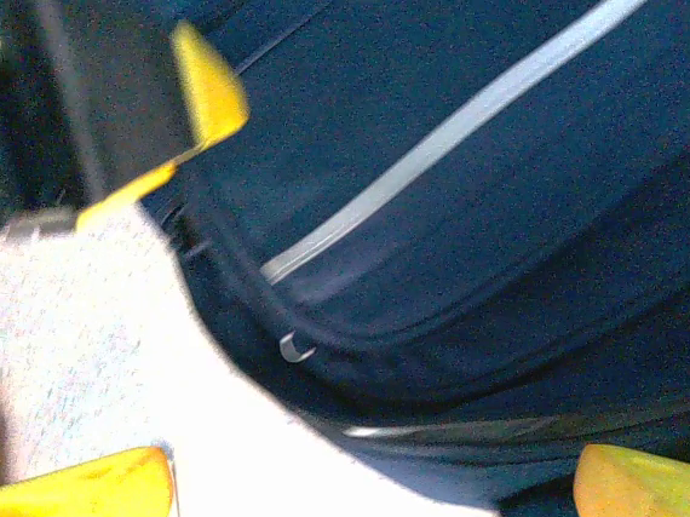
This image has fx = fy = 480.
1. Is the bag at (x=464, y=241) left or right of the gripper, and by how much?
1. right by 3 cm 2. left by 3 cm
1
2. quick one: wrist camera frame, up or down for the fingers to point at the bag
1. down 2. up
2
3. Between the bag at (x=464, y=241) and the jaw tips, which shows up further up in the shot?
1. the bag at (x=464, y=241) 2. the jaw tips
1
